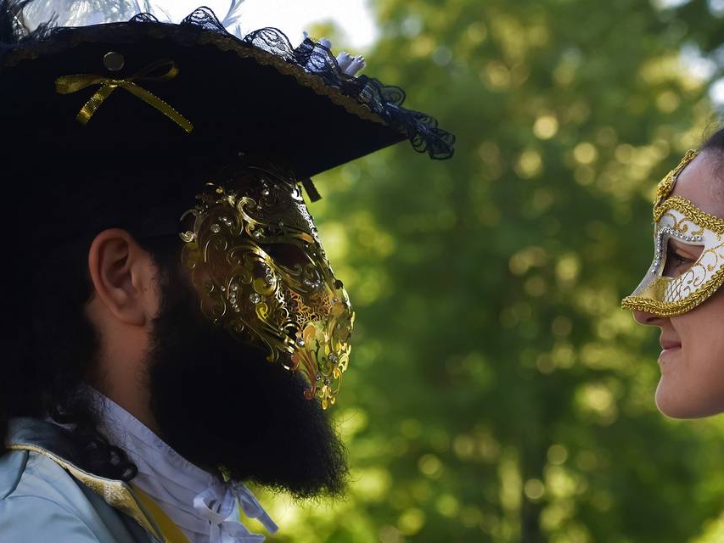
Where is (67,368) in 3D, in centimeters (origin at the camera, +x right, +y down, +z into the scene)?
(-85, 28, 278)

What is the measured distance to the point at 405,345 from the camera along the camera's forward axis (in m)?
11.2

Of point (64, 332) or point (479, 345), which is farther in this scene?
point (479, 345)

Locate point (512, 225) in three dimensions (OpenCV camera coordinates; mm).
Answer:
(1697, -523, 10908)

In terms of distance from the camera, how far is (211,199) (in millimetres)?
2916

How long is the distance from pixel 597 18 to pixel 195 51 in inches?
377

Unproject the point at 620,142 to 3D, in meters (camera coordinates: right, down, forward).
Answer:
(2.95, -1.47, 11.08)

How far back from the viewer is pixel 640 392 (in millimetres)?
11374

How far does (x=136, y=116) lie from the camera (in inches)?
112

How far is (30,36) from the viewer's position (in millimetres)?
2498

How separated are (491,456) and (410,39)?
5.28m

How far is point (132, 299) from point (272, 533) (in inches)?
36.3

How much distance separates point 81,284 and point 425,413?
8.65m

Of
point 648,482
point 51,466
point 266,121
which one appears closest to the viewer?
point 51,466

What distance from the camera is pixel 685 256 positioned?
2.89 m

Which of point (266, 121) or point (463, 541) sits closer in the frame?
point (266, 121)

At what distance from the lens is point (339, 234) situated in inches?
502

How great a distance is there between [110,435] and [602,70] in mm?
9497

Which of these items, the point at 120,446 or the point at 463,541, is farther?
the point at 463,541

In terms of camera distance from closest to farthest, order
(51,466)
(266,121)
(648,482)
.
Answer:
(51,466)
(266,121)
(648,482)

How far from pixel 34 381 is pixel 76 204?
54 centimetres

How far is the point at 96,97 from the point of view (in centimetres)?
268

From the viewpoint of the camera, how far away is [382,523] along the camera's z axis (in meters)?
11.6
